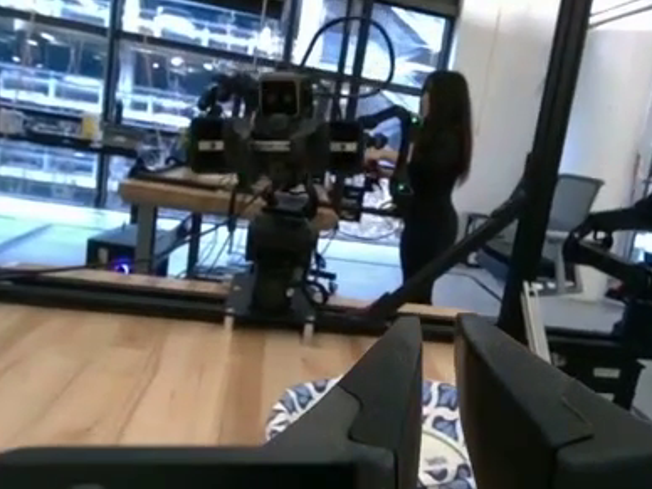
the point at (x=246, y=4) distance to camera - 424 centimetres
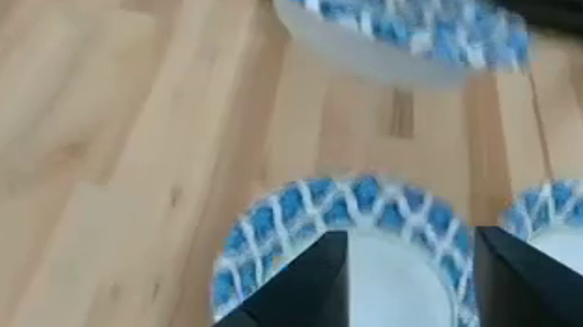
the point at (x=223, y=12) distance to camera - 64 centimetres
